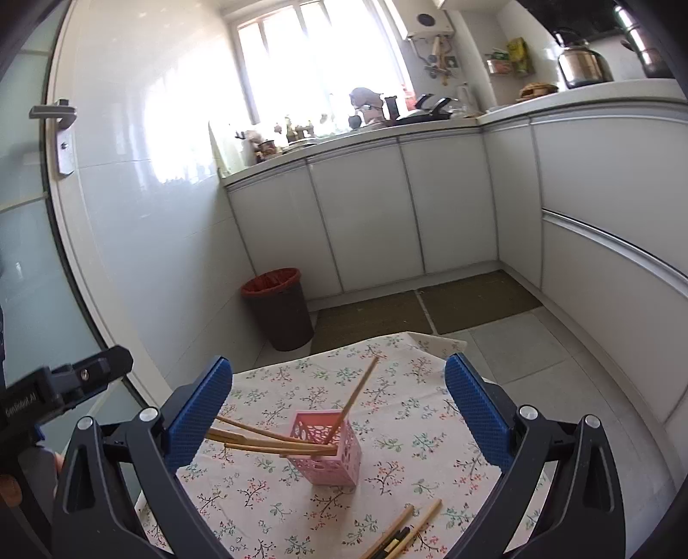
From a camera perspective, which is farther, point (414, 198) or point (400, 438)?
point (414, 198)

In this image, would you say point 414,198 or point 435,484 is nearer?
point 435,484

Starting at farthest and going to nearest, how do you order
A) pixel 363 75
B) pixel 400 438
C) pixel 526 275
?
pixel 363 75 → pixel 526 275 → pixel 400 438

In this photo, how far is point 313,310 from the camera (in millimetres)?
1363

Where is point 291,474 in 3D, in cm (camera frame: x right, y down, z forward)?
(-7.3, 29.2, 32.4)

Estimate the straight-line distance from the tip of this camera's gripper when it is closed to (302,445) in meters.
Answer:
0.21

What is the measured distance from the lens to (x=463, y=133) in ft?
3.08

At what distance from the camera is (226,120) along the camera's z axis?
3.835 ft

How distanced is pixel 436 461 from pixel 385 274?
100.8 centimetres

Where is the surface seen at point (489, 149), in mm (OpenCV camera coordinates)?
(662, -593, 924)

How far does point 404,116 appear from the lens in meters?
1.11

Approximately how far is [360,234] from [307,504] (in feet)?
3.45

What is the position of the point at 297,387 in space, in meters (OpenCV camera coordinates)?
(-0.085, 0.209, 0.504)

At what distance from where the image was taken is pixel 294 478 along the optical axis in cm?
31.7

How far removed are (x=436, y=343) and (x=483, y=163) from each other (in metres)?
0.90

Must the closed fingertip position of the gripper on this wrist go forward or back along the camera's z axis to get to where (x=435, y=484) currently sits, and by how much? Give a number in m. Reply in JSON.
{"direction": "forward", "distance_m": 0.127}

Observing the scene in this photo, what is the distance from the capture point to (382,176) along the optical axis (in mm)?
1054

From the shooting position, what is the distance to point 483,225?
3.624 ft

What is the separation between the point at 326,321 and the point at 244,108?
4.939 ft

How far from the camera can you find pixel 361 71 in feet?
4.44

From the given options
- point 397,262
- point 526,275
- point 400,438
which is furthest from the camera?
point 397,262

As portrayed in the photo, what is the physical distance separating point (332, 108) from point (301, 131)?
0.27 m

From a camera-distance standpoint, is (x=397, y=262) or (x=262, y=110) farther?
(x=262, y=110)

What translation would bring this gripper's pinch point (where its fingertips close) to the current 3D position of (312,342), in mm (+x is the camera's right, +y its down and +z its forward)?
(-117, 214, 998)

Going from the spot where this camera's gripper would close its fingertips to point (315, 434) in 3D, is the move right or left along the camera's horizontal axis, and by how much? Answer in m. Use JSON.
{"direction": "left", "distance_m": 0.036}

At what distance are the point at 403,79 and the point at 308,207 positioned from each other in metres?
1.18

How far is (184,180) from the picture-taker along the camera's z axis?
80.3 centimetres
